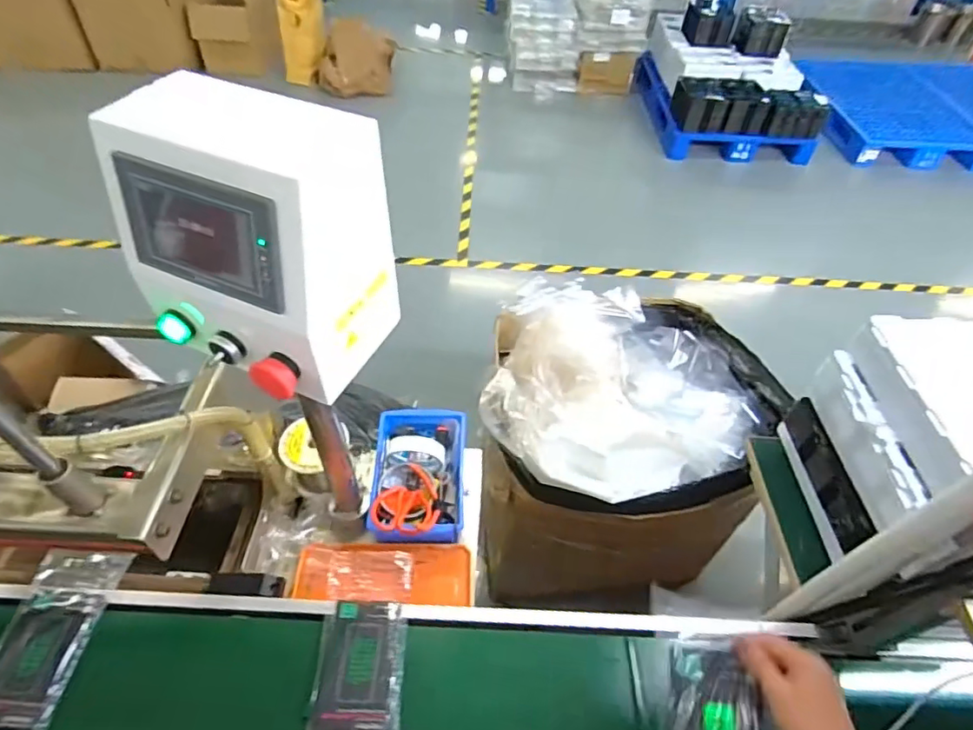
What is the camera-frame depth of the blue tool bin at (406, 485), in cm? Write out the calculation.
Edge pixels: (416, 408), (416, 543)
Actual size across the line of sight ≈ 20.7 cm
Apparent size = 543 - 408 = 135 px
Focal length ≈ 550 px
Depth = focal length * actual size / apparent size = 550 * 20.7 / 135 = 84.3 cm
